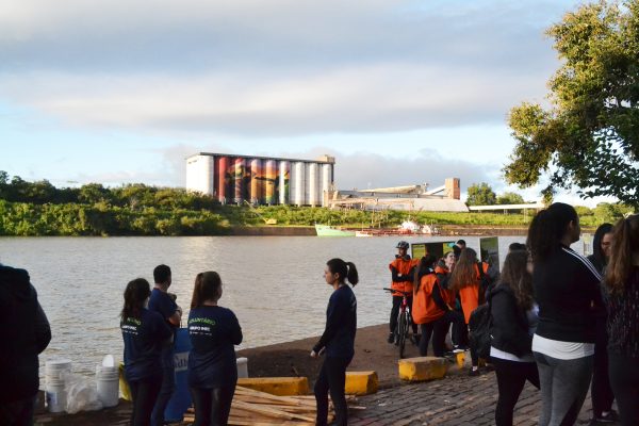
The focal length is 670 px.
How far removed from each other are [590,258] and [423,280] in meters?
3.44

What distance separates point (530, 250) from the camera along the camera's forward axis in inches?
160

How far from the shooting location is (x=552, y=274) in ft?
12.8

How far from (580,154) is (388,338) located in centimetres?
886

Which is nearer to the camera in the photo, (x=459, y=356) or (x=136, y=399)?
(x=136, y=399)

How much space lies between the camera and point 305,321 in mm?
19062

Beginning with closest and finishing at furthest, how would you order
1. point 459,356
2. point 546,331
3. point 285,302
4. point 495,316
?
point 546,331
point 495,316
point 459,356
point 285,302

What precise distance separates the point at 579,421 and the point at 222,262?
42792 mm

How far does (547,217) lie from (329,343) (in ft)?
8.00

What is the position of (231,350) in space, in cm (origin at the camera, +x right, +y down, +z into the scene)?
(-69, 108, 525)

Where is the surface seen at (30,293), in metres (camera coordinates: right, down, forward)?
(-1.43, 0.40, 3.31)

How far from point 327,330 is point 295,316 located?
1437cm

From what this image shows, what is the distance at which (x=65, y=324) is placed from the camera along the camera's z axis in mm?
18781

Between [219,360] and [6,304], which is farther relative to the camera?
[219,360]

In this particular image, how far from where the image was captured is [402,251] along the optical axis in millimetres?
11719

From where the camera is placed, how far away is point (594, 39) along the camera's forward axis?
1761 centimetres

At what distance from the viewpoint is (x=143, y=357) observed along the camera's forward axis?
17.9 ft

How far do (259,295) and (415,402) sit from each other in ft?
64.0

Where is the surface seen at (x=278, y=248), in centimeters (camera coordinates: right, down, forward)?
(-450, 391, 7350)

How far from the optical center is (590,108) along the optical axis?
17.5 m

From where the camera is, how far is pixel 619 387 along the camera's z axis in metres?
3.50

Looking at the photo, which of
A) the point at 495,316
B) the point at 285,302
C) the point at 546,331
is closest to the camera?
the point at 546,331

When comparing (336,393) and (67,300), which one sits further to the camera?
(67,300)
